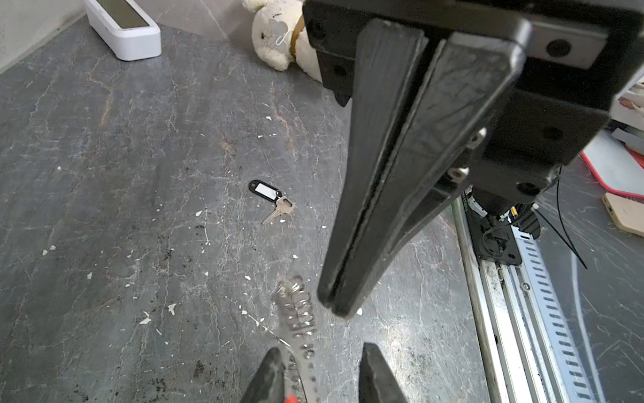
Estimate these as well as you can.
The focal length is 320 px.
1. Is the keys seen at (x=272, y=200) less than 700 mm from the camera?
yes
2. Please report the distance between the lens and the spot at pixel (x=428, y=34).
90 mm
3. Of the spot at pixel (x=393, y=341) and the spot at pixel (x=623, y=136), which is a longer way from the camera?
the spot at pixel (x=623, y=136)
4. How far from the spot at pixel (x=623, y=136) is the keys seen at (x=272, y=200)?
857 mm
5. The spot at pixel (x=469, y=231) and the spot at pixel (x=242, y=208): which is further from the camera?
the spot at pixel (x=469, y=231)
6. how far is it the spot at pixel (x=428, y=34) to the spot at pixel (x=242, y=208)
357 mm
